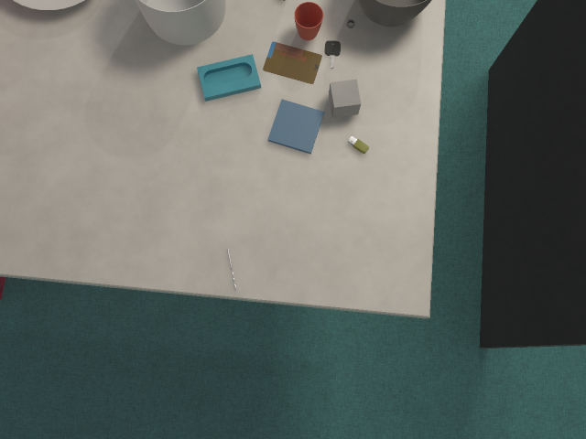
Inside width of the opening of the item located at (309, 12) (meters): 0.044 m
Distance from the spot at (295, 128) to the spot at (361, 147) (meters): 0.108 m
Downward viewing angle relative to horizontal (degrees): 78 degrees
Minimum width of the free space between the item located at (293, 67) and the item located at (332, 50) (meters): 0.006 m
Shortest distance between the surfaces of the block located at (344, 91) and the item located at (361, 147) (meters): 0.036 m
